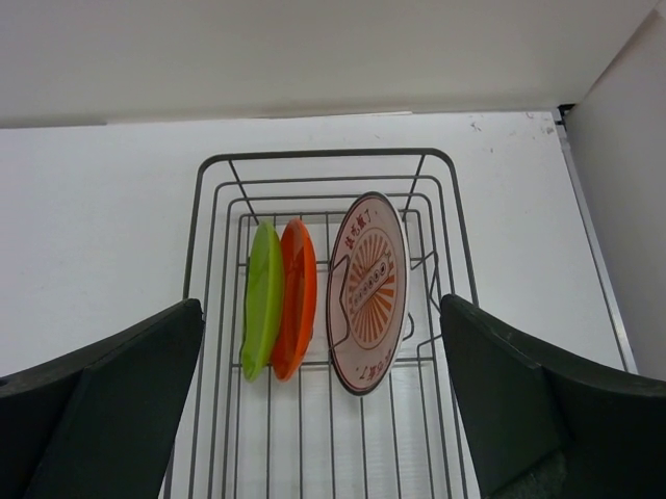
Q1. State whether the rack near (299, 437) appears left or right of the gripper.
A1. left

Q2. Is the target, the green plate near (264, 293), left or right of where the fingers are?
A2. left

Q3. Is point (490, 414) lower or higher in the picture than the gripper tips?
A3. Lower

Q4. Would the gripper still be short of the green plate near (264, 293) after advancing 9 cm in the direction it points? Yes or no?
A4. Yes

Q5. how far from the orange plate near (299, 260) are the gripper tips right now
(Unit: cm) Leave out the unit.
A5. 19.1

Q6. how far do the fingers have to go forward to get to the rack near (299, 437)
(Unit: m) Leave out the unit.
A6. 0.040

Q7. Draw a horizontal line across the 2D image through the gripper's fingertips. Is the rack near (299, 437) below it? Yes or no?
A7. Yes

